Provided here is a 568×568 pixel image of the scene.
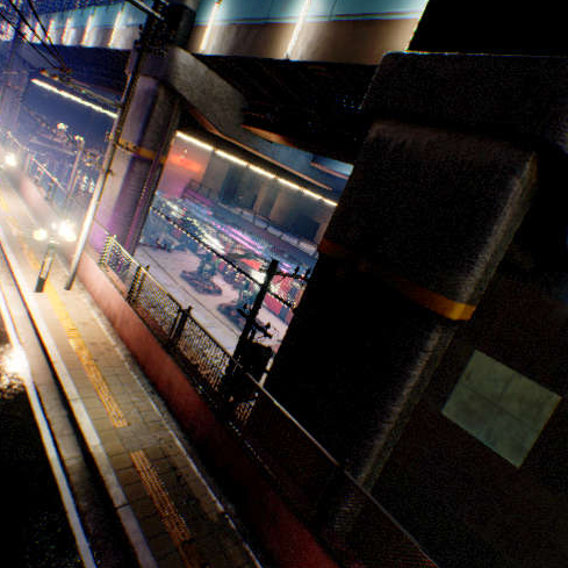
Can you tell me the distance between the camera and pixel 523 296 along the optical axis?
13999 millimetres

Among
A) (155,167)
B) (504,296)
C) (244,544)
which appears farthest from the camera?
(155,167)

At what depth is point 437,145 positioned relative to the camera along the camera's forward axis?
686 centimetres

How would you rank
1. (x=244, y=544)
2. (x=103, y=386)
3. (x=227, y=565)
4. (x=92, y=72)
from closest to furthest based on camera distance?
(x=227, y=565) < (x=244, y=544) < (x=103, y=386) < (x=92, y=72)

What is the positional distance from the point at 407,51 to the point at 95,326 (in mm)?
10691

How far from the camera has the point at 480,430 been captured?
1462cm

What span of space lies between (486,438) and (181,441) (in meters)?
11.9

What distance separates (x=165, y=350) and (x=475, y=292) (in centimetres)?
709

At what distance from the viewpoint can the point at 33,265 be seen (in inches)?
507

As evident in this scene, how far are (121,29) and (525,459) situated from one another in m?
27.4

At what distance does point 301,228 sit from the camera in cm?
6642

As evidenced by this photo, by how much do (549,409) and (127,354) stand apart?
14.0 m

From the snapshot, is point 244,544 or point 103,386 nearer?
point 244,544

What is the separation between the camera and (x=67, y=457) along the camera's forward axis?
273 inches

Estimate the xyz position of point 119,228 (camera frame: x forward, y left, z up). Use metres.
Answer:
(16.33, 7.34, 2.52)

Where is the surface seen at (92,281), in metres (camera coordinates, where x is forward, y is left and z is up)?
(12.63, 6.55, 0.11)

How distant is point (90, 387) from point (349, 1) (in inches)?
456

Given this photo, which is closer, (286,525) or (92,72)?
(286,525)

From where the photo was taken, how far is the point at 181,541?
618cm

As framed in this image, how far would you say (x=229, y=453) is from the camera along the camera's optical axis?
293 inches

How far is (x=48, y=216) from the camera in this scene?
16642 millimetres

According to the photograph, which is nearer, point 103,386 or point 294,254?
point 103,386

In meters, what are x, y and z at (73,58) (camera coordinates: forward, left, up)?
(30.79, 18.18, 19.52)
